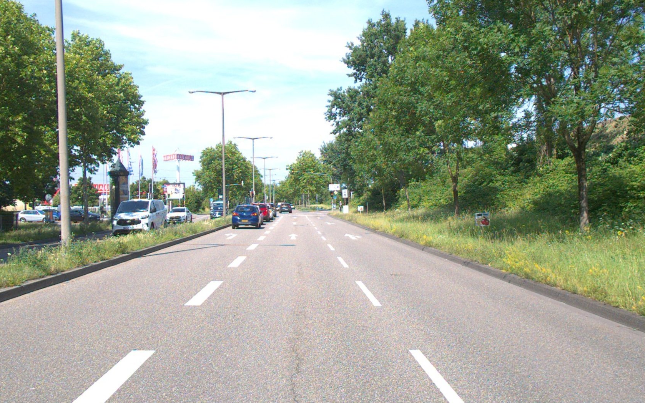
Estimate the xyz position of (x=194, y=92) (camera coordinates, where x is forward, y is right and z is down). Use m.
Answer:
(48.91, -10.14, -8.21)

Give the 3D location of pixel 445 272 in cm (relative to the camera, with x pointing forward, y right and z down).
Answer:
(1461, 289, 158)

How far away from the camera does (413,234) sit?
2515cm

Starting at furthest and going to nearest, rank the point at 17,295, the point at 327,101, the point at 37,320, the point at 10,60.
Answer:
the point at 327,101 → the point at 10,60 → the point at 17,295 → the point at 37,320

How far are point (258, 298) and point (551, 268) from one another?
17.7 ft

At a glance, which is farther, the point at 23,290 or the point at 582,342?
the point at 23,290

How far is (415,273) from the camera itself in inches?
559

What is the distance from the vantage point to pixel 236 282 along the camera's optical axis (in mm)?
12483

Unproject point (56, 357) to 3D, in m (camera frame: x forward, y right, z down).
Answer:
(6.27, -2.71, 1.52)

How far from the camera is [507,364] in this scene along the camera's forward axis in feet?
20.1

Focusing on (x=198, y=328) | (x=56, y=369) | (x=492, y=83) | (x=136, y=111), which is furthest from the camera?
(x=136, y=111)

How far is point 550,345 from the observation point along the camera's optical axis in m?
6.96

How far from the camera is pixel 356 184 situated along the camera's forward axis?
71.5 meters

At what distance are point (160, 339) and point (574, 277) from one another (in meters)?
7.19

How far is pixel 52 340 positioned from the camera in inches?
276

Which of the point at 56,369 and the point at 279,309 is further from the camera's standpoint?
the point at 279,309

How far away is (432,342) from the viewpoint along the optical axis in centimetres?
711

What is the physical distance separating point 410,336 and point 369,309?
2.05 metres

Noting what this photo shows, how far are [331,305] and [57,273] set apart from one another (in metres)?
6.03

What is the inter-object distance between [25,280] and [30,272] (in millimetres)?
474

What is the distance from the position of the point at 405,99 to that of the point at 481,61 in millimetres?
13414

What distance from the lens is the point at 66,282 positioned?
1234cm

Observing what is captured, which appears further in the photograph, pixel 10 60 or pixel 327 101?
pixel 327 101
